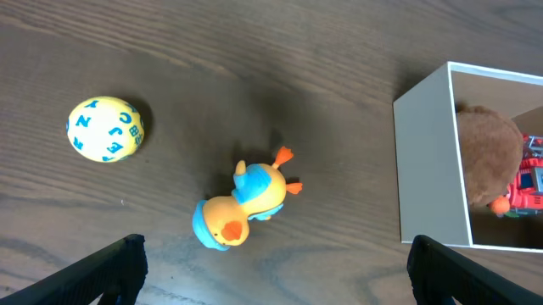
<question>Forward distance along the approach axis, fingertips to the brown plush toy @ (489,134) (cm)?</question>
<answer>Around 20.1 cm forward.</answer>
<question>Identify whether the brown plush toy @ (489,134) is left or right of the gripper in the image.</question>
<answer>The brown plush toy @ (489,134)? right.</answer>
<question>distance left right from fingers to the orange-and-yellow duck toy @ (225,213) (cm)?</question>
<answer>Just about 4.5 cm to the left.</answer>
<question>How far to the side of the end effector does the yellow ball @ (104,125) lie (cm)?</question>
<answer>Around 15.3 cm to the left.</answer>
<question>Along the line the hand is pointing, how far ahead of the fingertips does the orange-and-yellow duck toy @ (225,213) lie (cm)?</question>
<answer>The orange-and-yellow duck toy @ (225,213) is 13.5 cm ahead.</answer>
<question>How far forward must the end effector still travel before its fingertips draw even with the yellow ball @ (104,125) (cm)?</question>
<answer>16.2 cm more.</answer>
